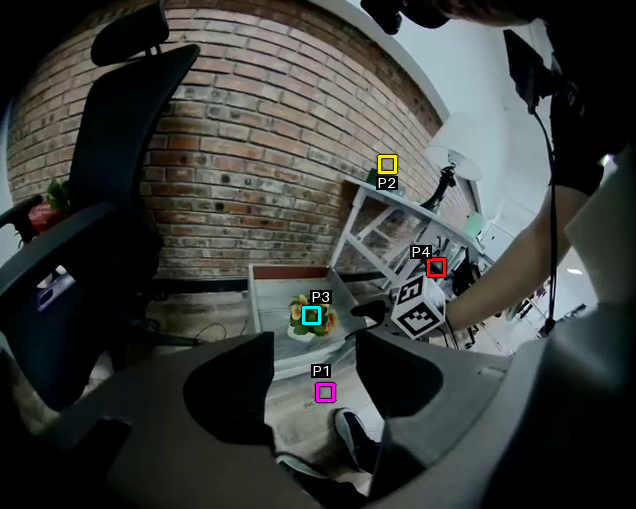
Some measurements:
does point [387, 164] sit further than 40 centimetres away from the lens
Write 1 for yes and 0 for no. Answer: 1
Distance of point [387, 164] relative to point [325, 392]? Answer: 123 centimetres
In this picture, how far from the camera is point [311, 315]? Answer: 30 centimetres
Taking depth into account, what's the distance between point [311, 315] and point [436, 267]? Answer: 144 centimetres
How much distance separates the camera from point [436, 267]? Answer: 120 centimetres
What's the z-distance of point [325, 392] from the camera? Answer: 54 centimetres
